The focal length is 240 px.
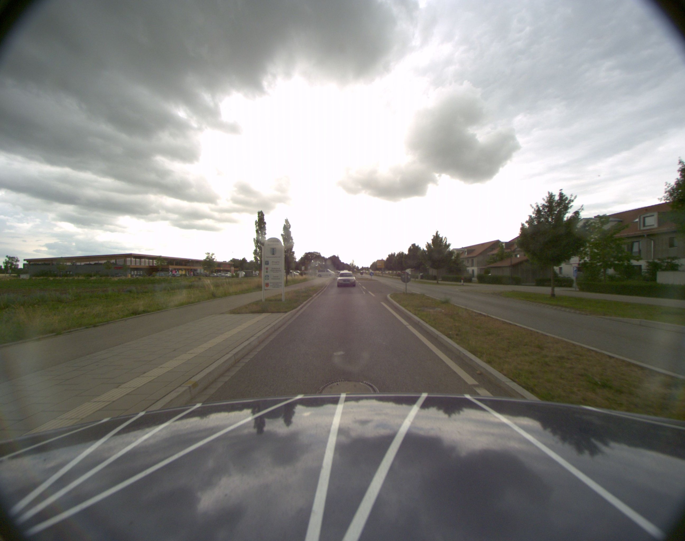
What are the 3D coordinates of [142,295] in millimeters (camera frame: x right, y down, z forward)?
(-15732, 1791, 18835)

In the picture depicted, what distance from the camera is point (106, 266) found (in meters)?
64.6

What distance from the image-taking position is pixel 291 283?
28.5m

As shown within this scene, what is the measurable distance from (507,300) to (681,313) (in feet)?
18.8

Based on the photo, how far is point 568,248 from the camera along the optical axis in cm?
1329

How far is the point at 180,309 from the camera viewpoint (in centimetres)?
1018

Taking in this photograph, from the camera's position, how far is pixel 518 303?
11810mm

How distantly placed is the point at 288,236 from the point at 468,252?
51.2 m

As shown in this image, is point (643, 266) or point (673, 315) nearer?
point (673, 315)

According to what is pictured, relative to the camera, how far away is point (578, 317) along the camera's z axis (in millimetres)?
8371

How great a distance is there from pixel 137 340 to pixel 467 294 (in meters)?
16.6

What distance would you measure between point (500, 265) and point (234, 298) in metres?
31.7

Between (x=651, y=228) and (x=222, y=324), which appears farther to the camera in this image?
(x=651, y=228)

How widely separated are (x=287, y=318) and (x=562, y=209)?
16.2m

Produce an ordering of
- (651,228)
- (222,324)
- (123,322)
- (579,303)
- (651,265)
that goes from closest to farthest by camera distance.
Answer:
(222,324), (123,322), (579,303), (651,265), (651,228)

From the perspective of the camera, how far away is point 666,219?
898 cm

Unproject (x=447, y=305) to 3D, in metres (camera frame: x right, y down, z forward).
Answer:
(4.20, 1.32, 9.73)

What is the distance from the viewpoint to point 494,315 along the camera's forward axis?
8488mm

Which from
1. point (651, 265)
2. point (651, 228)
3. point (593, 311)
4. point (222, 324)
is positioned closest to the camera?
point (222, 324)

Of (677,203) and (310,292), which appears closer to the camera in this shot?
(677,203)

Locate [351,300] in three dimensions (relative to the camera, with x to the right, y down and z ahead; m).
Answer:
(0.41, 1.45, 12.87)

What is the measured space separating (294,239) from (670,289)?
60484mm

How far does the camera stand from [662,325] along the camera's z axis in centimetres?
755
